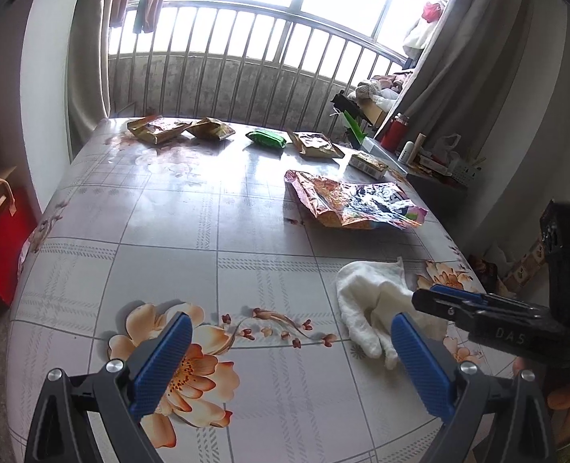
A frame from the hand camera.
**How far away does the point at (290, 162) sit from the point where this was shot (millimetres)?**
418 mm

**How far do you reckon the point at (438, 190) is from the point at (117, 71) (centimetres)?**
230.5 cm

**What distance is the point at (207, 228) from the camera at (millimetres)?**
243 mm

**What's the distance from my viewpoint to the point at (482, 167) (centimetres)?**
101.5 cm

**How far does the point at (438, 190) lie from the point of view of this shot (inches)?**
37.2 in

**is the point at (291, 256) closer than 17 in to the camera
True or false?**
true

